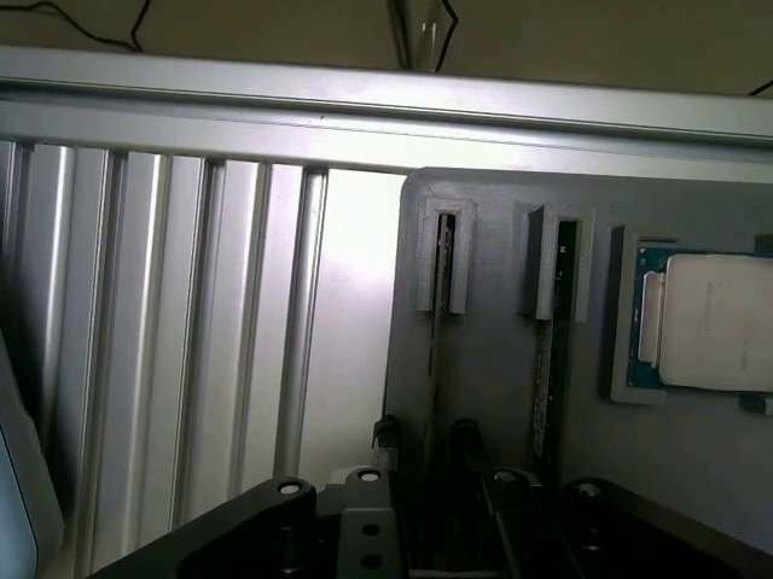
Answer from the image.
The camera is 0.175 m above the table.
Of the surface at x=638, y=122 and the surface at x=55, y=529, the surface at x=638, y=122 is lower.
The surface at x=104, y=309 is 0.000 m above the table.
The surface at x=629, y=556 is 0.084 m above the table.
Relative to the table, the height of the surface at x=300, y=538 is 0.084 m.
